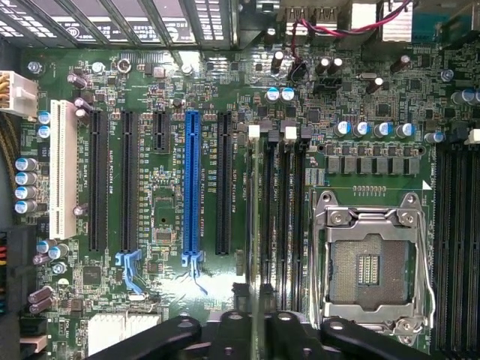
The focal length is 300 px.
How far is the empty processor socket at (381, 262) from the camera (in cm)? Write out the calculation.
Real span ≈ 6.8 cm
Endpoints: (324, 262), (424, 262)
Apparent span = 424 - 324 = 100 px
Depth = focal length * real span / apparent span = 300 * 6.8 / 100 = 20.4 cm
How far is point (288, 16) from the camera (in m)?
0.176
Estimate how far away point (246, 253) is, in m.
0.194
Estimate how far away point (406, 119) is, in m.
0.194
